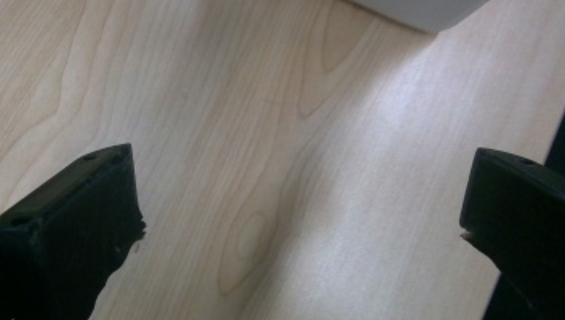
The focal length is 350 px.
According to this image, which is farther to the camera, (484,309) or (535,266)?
(484,309)

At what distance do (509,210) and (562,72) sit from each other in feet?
0.53

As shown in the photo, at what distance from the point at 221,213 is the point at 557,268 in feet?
0.44

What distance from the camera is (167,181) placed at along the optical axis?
174 millimetres

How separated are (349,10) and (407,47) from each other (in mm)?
37

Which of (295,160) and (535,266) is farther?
(295,160)

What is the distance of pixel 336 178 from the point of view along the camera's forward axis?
0.18 meters

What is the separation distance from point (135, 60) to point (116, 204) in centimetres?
12.1

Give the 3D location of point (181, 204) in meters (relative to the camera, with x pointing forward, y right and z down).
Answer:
(0.174, -0.051, 0.022)

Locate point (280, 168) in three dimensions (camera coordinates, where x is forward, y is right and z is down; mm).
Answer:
(179, -1, 4)

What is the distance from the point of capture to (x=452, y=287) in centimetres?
18.2

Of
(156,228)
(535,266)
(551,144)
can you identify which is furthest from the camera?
(551,144)

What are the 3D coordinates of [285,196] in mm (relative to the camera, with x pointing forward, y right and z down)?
(178, 1, 18)

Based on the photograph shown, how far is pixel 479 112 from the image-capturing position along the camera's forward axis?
0.19 metres

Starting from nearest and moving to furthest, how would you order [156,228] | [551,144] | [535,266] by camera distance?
[535,266], [156,228], [551,144]

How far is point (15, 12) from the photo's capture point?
0.17m

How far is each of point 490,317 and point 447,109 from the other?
110mm

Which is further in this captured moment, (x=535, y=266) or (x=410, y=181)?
(x=410, y=181)

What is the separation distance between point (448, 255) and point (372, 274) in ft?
0.14

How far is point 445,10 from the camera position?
0.528ft

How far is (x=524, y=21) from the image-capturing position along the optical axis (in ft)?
0.64

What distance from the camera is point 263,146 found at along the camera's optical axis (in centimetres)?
17.9

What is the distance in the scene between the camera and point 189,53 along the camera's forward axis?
179mm
